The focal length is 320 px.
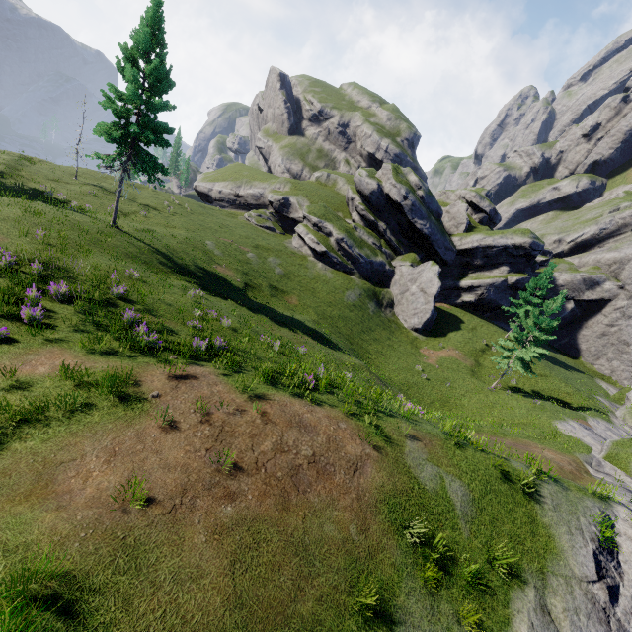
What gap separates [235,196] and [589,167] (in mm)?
78844

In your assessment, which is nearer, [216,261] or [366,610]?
[366,610]

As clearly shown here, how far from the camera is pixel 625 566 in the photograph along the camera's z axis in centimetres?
980

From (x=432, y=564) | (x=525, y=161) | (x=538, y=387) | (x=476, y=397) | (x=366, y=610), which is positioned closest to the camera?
(x=366, y=610)

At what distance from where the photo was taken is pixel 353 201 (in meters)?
47.4

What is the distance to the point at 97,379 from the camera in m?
8.87

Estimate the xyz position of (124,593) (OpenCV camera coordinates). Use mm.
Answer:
(-3016, 4388, 4988)

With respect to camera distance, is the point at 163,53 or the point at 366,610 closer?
the point at 366,610

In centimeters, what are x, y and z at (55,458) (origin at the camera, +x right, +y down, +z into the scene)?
(-555, 304, 673)

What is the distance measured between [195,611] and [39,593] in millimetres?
2274

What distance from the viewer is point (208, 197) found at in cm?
5500

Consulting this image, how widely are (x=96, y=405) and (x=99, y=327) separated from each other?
4979mm

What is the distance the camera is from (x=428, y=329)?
4156cm

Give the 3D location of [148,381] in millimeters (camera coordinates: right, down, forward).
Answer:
(-4962, 1947, 9367)

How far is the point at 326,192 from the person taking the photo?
2106 inches

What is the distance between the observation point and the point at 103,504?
19.8 ft

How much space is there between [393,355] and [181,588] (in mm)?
30731

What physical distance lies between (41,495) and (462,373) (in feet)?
115

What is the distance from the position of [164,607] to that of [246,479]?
2797mm

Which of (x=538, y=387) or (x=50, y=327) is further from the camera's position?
(x=538, y=387)

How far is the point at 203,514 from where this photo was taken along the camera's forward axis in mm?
6574

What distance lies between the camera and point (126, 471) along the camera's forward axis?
6.86 m

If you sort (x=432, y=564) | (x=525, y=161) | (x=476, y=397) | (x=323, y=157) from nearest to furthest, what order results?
(x=432, y=564) < (x=476, y=397) < (x=323, y=157) < (x=525, y=161)
